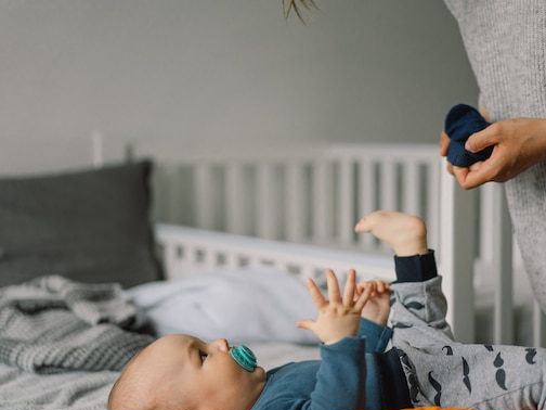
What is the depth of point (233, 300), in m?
1.39
